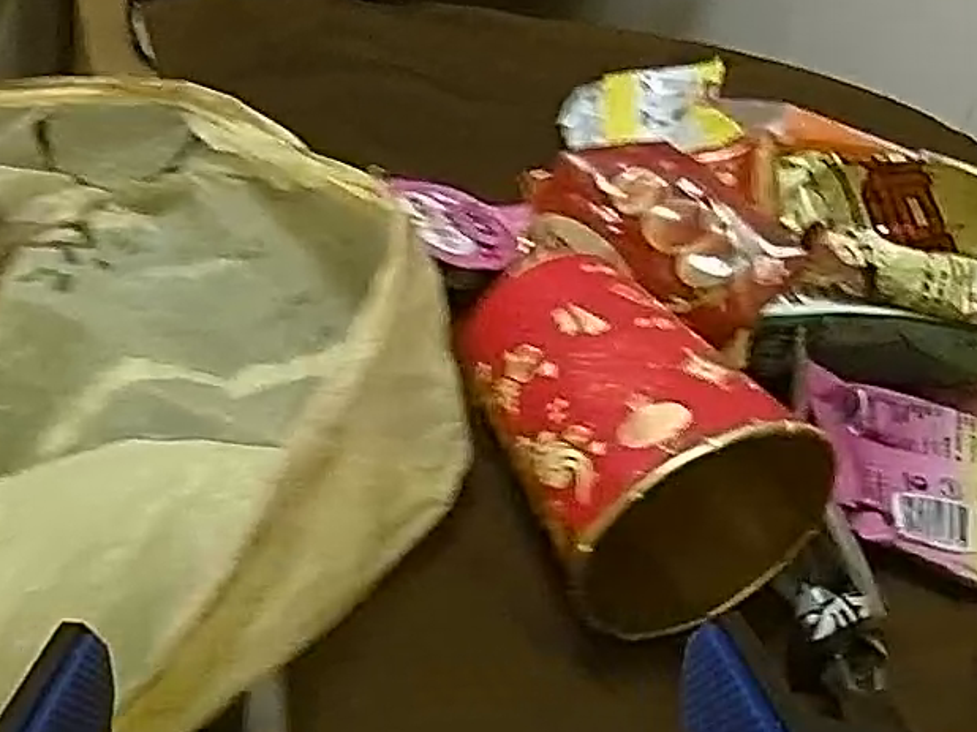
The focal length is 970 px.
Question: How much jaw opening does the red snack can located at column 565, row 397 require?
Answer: My estimate is 5.5 cm.

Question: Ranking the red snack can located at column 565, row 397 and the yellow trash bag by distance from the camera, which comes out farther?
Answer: The yellow trash bag is more distant.

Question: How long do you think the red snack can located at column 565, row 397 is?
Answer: It comes to about 9.8 cm.

